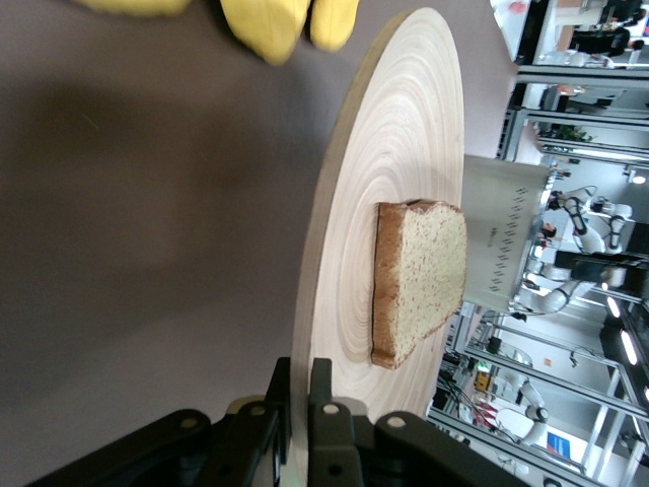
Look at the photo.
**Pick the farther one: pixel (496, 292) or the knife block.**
I don't see a knife block.

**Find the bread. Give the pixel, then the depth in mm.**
(418, 279), 253 millimetres

